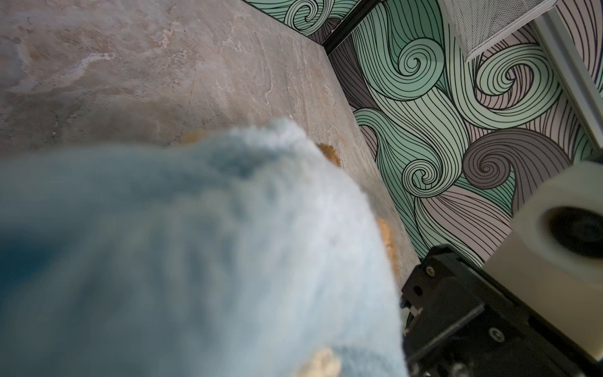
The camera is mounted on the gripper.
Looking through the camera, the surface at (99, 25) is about 22 cm away.
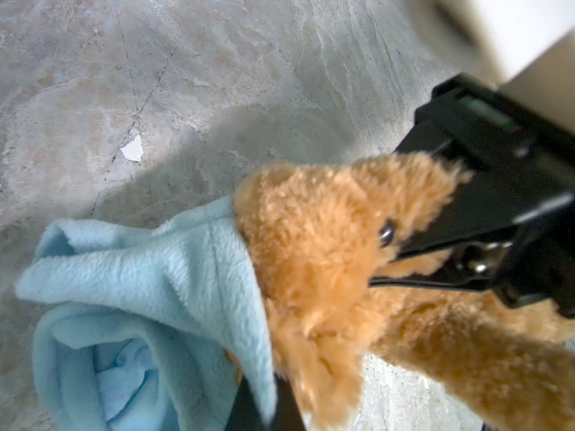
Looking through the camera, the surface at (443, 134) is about 12 cm away.
